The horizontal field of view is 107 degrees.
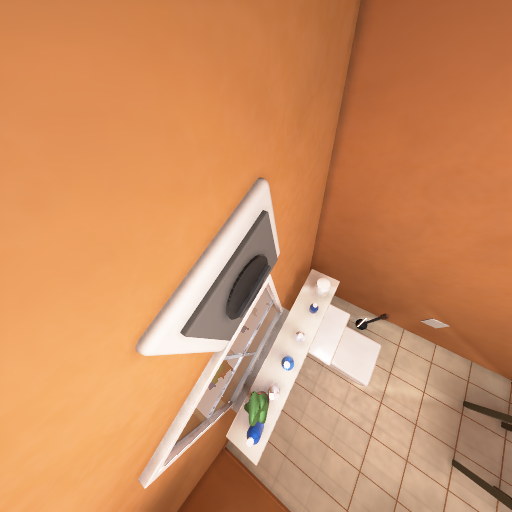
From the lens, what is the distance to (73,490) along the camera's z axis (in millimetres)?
303

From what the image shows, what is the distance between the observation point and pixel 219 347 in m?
0.543

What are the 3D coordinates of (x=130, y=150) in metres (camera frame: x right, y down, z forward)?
(-0.121, -0.102, 0.180)

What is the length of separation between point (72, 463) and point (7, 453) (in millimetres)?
131

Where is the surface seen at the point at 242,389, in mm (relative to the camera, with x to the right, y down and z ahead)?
(-88, 867, 1215)

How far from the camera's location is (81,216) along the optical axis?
169 millimetres

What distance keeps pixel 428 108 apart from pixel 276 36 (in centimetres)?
57.4

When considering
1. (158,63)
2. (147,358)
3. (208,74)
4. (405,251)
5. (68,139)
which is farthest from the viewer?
(405,251)

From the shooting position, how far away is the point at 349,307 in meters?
2.292

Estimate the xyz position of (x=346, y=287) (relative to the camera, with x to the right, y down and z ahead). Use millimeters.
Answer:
(956, 333, 1976)

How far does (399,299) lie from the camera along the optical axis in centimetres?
160.1

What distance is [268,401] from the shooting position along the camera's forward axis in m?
1.035

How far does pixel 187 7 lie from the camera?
173 mm

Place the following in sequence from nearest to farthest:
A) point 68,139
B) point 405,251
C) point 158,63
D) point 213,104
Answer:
point 68,139 → point 158,63 → point 213,104 → point 405,251

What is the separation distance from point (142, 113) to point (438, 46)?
736mm

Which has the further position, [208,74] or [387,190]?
[387,190]

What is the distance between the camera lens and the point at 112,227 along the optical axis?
7.64 inches

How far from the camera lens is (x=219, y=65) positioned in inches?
8.73

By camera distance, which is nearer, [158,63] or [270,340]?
[158,63]

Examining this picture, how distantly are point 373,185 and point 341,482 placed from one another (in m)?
2.516

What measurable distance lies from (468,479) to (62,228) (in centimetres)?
304.8

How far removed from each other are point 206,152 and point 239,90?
0.329 ft

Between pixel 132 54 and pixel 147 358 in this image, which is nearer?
pixel 132 54
